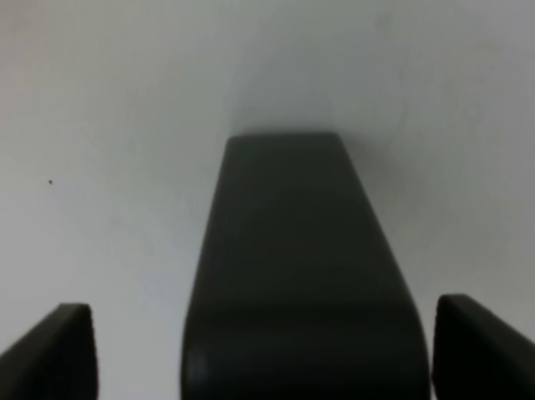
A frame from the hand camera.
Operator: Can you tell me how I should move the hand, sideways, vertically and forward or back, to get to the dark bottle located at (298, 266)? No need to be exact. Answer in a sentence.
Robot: That's 0 cm to the right, 3 cm up and 2 cm back.
